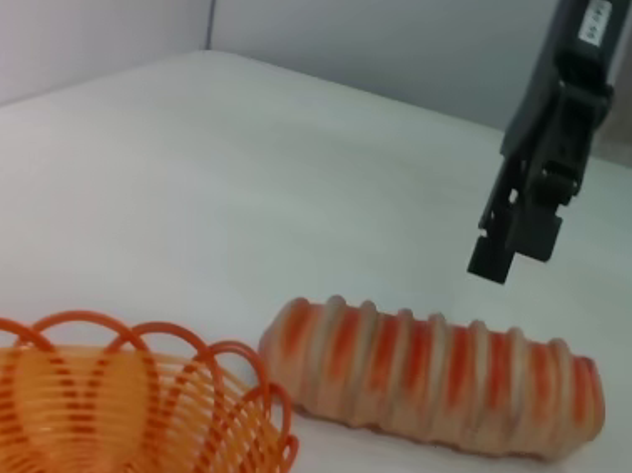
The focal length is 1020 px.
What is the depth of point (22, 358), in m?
0.404
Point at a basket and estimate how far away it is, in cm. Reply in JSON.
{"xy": [116, 470], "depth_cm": 38.7}
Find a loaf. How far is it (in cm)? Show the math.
Position in the image: (472, 390)
Edge pixels: (260, 342), (602, 413)
Size in pixels = √((602 - 260)² + (413 - 342)²) = 349 px
Physical size ≈ 15.2 cm
Depth = focal length · physical size / size in pixels = 1020 · 15.2 / 349 = 44.4 cm
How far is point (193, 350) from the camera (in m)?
0.466
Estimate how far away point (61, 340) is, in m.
0.449
